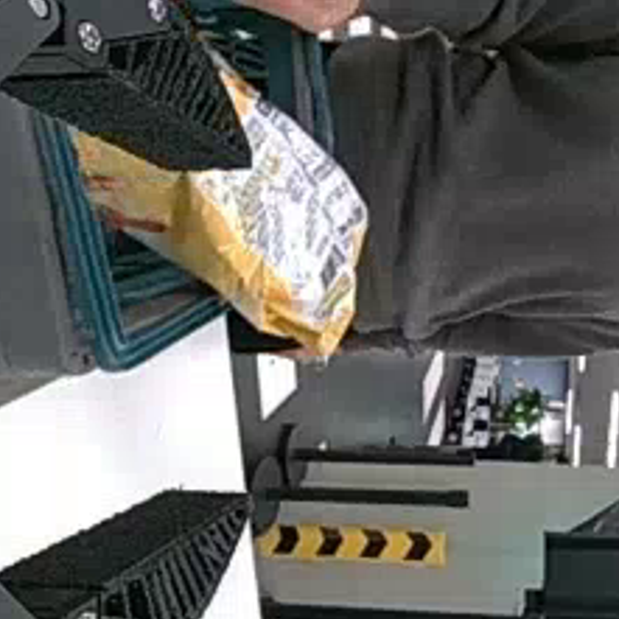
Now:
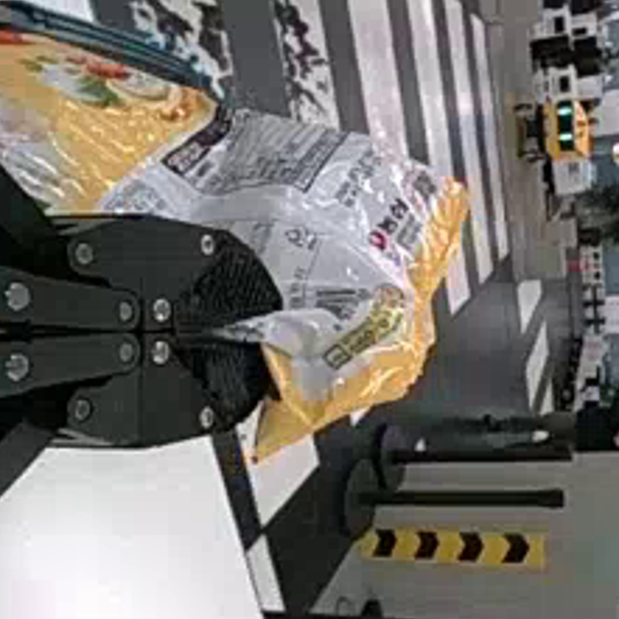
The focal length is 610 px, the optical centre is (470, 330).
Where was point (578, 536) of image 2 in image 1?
[478, 536]
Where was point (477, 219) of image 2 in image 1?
hidden
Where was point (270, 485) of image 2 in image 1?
hidden
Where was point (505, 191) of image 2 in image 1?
hidden
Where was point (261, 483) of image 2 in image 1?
hidden
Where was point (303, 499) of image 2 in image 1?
hidden
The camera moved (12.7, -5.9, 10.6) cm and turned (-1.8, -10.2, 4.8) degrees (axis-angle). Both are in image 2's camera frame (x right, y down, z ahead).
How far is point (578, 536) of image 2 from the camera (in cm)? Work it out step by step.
Same point in image 1: (478, 536)
Lens distortion: small
Corrected for the turn = (478, 536) rotated by (1.8, 10.2, -4.8) degrees = (604, 513)
Shift in x = 604 - 578 = 26 px
Pixels from centre = 604 - 470 = 134 px
Depth = (focal length · move right - pixels from centre · move ahead) / shift = (610 · 12.7 - 134 · 10.6) / 26 = (7747 - 1420.4) / 26 = 6326.6 / 26 = 243.3 cm
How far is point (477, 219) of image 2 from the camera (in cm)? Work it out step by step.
Same point in image 1: hidden, so can't triangulate
Depth ≈ 510.9 cm
